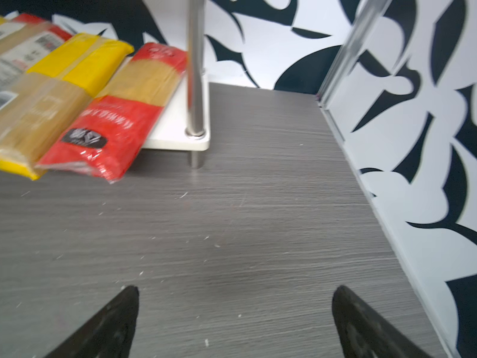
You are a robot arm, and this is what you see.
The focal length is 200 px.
> do i go right to grab the chrome post? Yes or no?
no
> Which side of the fingers is the red bag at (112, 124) on, and how far over (m)? Tell me briefly.
My estimate is 0.142 m left.
> Given the wrist camera frame, should the end effector be moved up or down to point directly at the red bag? Tell me briefly.
Up, in its own frame.
